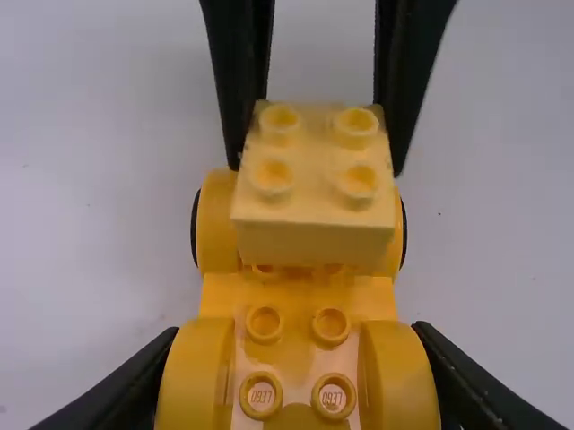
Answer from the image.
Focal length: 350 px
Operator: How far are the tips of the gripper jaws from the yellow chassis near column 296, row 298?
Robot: roughly 1.4 cm
